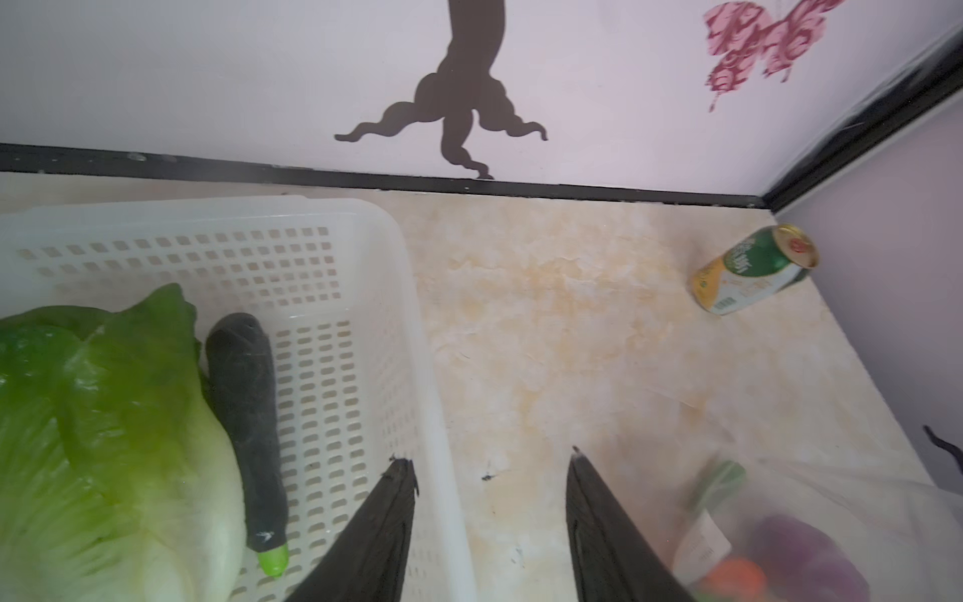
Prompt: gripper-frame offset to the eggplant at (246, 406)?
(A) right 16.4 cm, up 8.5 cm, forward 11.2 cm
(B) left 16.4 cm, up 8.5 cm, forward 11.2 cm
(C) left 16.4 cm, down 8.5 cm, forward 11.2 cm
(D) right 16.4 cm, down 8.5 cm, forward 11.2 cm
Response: (C) left 16.4 cm, down 8.5 cm, forward 11.2 cm

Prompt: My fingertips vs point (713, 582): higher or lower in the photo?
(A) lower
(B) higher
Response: (B) higher

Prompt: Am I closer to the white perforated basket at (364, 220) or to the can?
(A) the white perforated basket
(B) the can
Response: (A) the white perforated basket

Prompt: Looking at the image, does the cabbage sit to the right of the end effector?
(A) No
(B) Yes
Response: (A) No

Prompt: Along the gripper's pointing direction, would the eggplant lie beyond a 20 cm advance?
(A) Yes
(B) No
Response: (B) No

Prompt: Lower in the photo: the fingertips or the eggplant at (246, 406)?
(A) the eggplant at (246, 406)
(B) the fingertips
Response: (B) the fingertips

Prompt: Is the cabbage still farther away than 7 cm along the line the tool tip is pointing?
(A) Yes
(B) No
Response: (B) No

